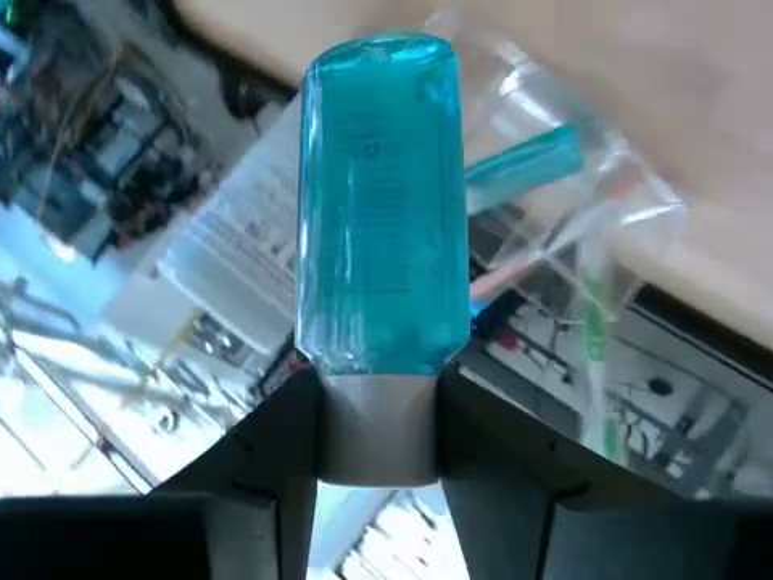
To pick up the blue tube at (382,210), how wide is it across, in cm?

3.2cm

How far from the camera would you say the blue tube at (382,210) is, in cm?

9.6cm

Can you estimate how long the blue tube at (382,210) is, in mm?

66mm

